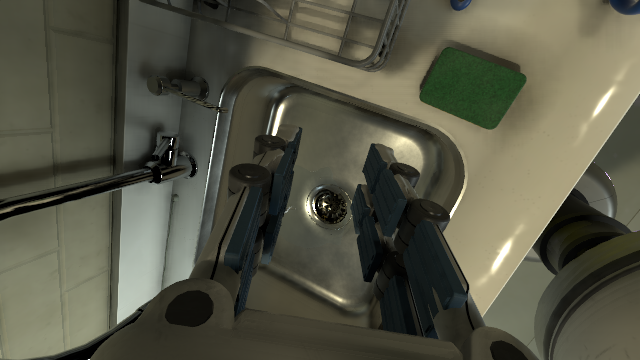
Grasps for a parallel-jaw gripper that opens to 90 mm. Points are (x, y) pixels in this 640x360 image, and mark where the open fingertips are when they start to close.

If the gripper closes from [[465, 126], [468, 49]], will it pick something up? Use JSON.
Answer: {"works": true}

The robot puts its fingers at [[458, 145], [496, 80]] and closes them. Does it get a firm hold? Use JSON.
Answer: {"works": false, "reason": "finger_hits_object"}

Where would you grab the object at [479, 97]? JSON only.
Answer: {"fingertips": [[447, 123], [488, 53]]}

